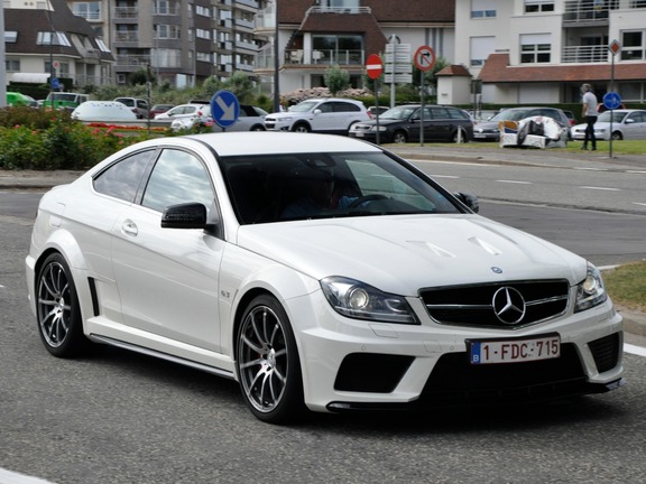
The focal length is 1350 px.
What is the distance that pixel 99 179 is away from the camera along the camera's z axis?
8.48 meters

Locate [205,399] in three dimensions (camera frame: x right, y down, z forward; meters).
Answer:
(-0.61, 0.82, 6.98)

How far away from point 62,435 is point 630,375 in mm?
3286

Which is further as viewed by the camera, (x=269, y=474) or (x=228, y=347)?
(x=228, y=347)

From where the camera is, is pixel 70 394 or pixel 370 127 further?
pixel 370 127

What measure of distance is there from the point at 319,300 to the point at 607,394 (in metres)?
1.92

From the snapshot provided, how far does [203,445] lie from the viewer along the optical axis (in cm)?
591

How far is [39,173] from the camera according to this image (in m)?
26.0

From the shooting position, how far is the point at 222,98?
80.9 feet

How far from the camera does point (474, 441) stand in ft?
19.4

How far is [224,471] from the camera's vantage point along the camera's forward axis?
17.8ft

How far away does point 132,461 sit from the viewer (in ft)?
18.4

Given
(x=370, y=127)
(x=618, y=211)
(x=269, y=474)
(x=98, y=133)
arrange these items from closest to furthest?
(x=269, y=474)
(x=618, y=211)
(x=98, y=133)
(x=370, y=127)

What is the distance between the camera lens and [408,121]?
149 feet

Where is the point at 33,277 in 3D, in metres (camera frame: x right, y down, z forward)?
(-1.84, 0.22, 8.55)

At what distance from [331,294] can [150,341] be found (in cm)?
171

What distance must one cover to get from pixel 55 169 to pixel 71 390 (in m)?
20.0

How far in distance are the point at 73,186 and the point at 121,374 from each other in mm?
1578

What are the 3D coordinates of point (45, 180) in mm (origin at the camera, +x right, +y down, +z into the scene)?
(-5101, -1123, 24745)

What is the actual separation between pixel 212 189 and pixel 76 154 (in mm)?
20243

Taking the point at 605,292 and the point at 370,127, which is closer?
the point at 605,292

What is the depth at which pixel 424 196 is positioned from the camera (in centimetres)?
758

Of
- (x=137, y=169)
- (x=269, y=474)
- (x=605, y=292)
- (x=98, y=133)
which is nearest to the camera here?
(x=269, y=474)
